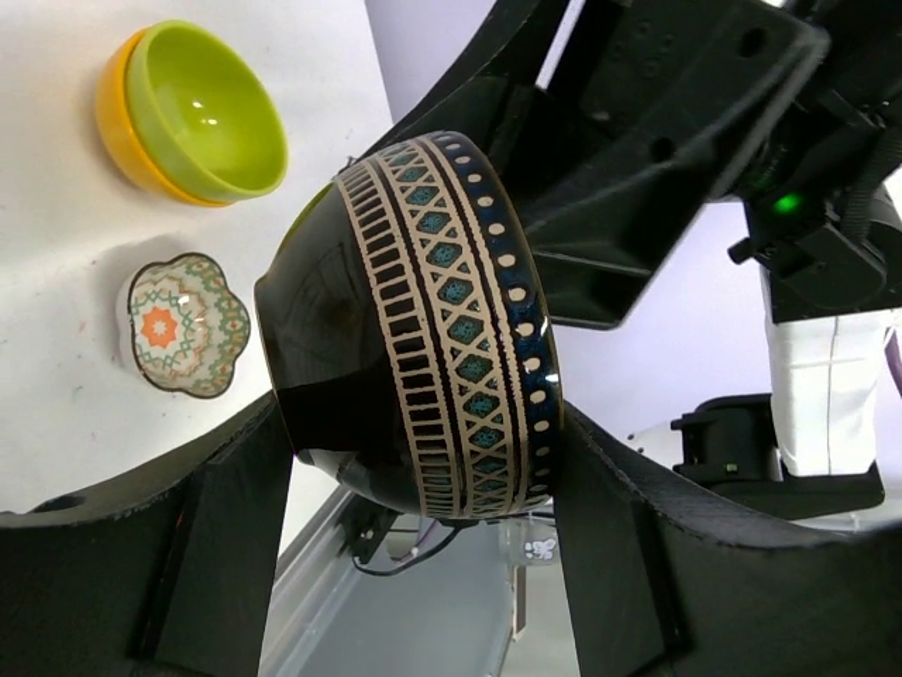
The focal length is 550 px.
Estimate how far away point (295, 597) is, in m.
0.494
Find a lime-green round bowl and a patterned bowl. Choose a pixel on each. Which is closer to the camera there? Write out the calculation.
Lime-green round bowl: pixel (205, 119), depth ≈ 38.4 cm
Patterned bowl: pixel (402, 310), depth ≈ 10.9 cm
Depths: 10.9 < 38.4
Answer: patterned bowl
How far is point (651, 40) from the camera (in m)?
0.165
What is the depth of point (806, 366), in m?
0.325
